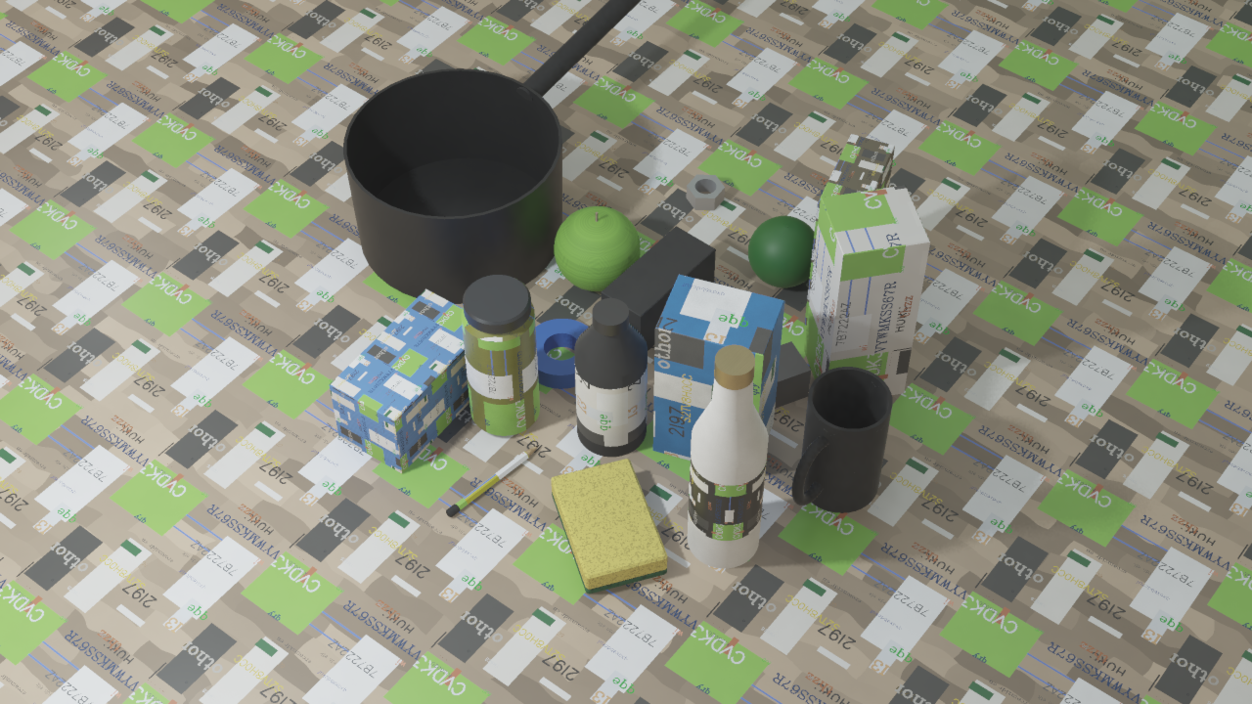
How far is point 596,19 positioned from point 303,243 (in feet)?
1.16

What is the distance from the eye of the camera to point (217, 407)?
5.477ft

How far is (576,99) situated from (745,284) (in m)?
0.30

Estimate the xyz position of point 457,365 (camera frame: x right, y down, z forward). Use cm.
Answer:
(-14.5, 1.1, 161.8)

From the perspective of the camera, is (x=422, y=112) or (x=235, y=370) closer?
(x=235, y=370)

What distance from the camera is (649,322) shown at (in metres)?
1.68

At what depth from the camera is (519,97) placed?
5.860 ft

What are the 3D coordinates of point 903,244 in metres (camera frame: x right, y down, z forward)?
(0.224, -0.087, 1.528)

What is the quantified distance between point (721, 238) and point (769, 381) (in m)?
0.28

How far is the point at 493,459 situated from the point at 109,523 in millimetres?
327

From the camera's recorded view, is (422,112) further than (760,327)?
Yes

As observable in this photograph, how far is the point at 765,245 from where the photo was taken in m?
1.72

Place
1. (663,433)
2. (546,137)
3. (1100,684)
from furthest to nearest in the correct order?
1. (546,137)
2. (663,433)
3. (1100,684)

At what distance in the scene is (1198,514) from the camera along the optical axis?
1593 mm

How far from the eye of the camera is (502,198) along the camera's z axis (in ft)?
6.01

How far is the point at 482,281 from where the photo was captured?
1.56m

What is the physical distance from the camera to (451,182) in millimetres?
1847
